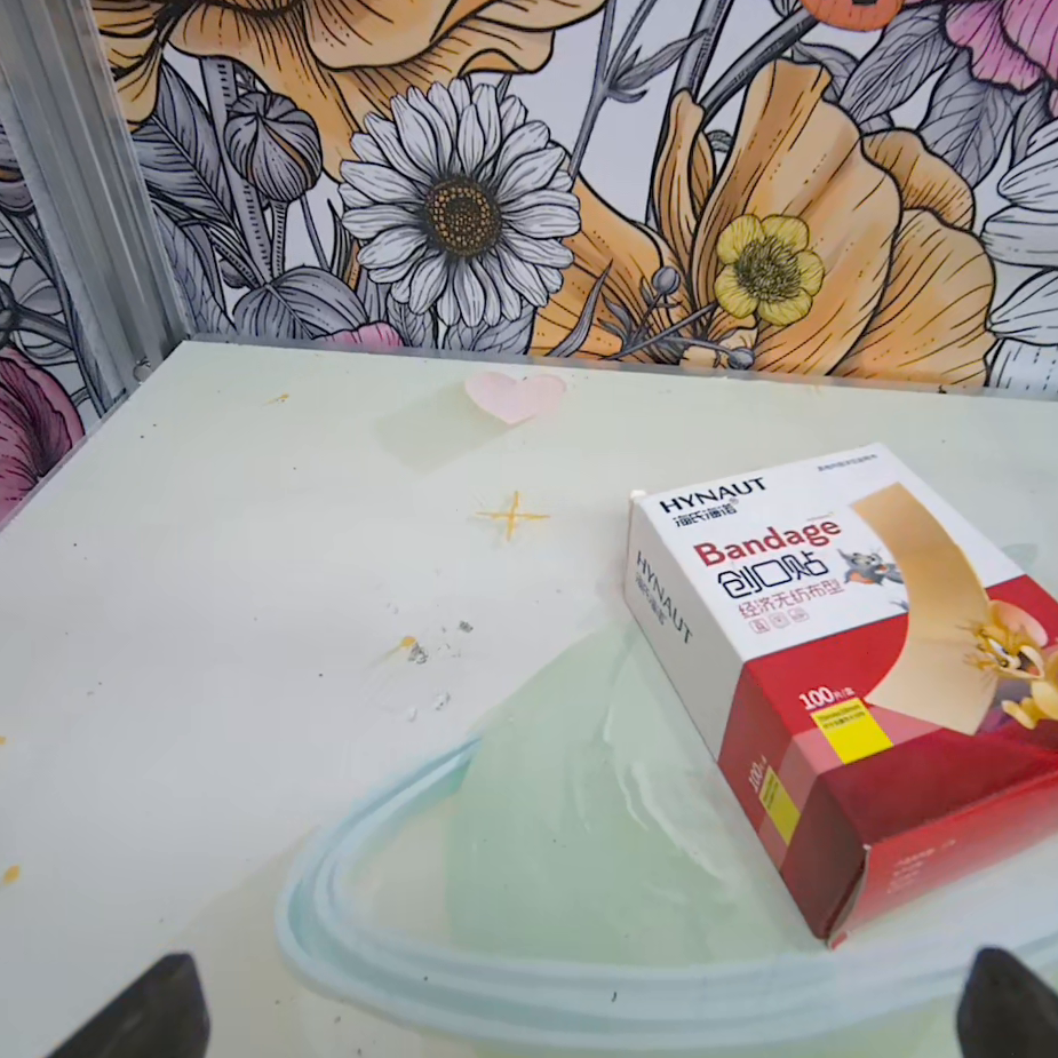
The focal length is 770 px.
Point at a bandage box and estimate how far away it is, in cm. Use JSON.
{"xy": [917, 717], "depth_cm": 20.0}
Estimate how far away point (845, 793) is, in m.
0.182
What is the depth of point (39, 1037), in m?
0.182
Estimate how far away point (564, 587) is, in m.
0.297
